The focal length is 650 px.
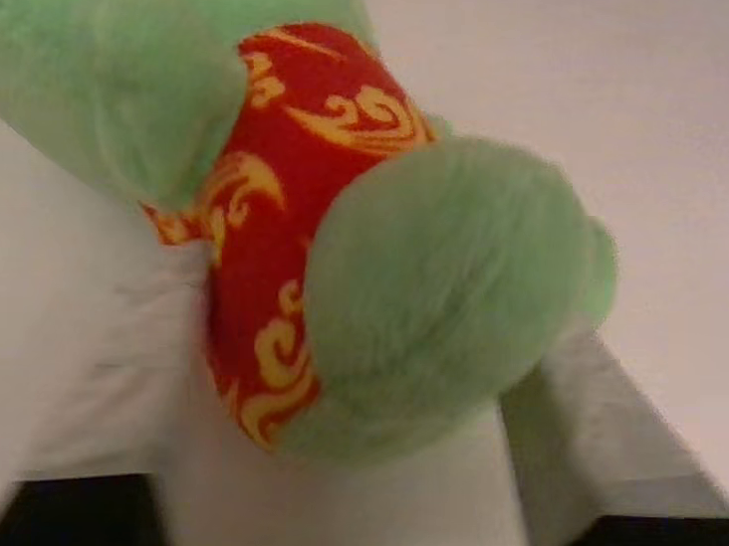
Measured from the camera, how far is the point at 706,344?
194mm

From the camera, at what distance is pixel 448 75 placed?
9.01 inches

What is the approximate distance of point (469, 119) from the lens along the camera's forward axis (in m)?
0.220

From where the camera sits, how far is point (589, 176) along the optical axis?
217 mm

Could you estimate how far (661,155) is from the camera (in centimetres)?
22.8

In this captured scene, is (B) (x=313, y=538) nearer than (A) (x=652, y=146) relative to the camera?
Yes

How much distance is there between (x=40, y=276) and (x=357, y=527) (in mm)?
104

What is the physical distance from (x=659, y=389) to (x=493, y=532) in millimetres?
63

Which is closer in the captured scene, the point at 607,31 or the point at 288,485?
the point at 288,485

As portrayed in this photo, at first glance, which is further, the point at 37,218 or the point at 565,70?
the point at 565,70

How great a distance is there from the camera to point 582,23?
256mm

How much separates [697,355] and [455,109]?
0.340 ft

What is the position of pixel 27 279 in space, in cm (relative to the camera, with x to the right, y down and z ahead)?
(-9.0, 0.2, 16.3)

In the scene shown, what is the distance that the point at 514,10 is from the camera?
0.253 metres

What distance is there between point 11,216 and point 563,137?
17.3cm

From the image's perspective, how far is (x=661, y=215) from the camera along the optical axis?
0.215 metres

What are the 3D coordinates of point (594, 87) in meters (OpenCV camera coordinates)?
(0.079, -0.065, 0.239)

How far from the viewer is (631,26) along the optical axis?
0.260 meters

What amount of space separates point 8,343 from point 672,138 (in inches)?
8.56

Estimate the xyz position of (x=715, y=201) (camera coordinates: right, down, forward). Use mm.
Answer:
(111, -23, 222)

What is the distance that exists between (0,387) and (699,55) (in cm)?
26.1
